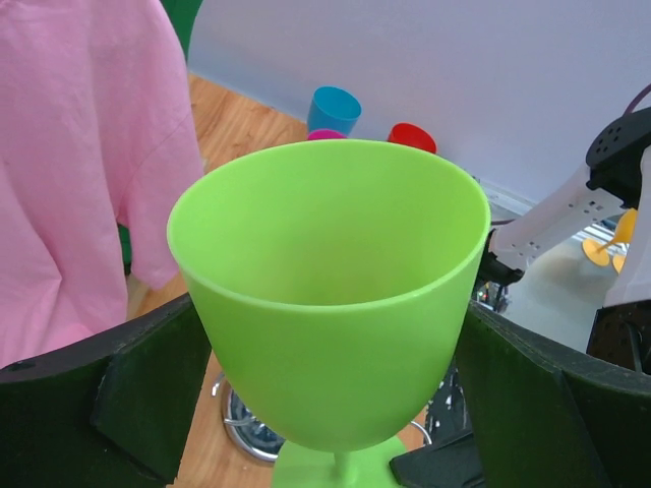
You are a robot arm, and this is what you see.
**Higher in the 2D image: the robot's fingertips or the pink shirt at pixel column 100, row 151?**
The pink shirt at pixel column 100, row 151.

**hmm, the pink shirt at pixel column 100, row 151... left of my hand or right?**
Left.

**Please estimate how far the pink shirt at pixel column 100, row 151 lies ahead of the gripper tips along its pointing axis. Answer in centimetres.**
15.4 centimetres.

